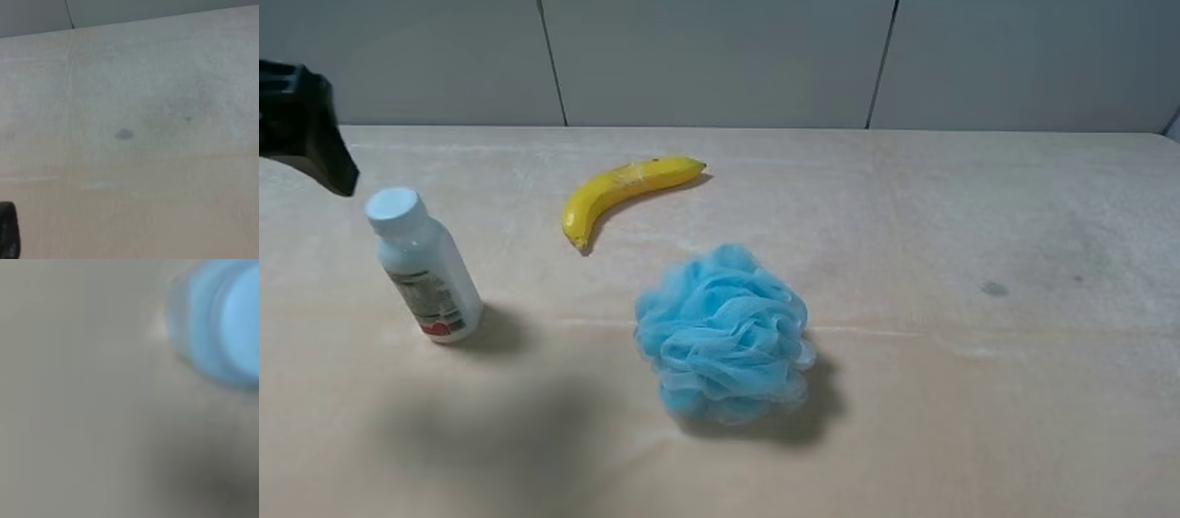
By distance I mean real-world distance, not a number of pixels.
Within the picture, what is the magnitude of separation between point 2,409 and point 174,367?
0.115 m

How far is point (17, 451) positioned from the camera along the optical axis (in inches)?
13.24

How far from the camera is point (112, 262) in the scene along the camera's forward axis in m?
0.334

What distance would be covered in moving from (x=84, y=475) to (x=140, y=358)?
0.278ft

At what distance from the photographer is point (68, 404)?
0.337 m

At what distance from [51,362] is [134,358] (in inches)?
2.13

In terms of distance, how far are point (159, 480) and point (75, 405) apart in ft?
0.241

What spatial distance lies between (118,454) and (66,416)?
1.67 inches

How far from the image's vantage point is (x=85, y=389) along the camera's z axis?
0.337 m

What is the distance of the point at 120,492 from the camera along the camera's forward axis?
33.9 centimetres

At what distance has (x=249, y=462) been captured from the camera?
1.118 ft

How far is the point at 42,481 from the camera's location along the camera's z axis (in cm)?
33.7

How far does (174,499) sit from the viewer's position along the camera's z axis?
340 mm

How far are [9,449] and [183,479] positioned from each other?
0.375 feet

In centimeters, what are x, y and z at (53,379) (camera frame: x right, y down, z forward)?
(-4.9, -0.6, 33.6)

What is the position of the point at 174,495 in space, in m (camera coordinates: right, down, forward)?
(0.029, 0.070, 0.340)

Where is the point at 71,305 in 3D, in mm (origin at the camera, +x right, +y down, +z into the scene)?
(-38, -55, 334)

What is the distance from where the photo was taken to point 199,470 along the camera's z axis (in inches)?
13.39
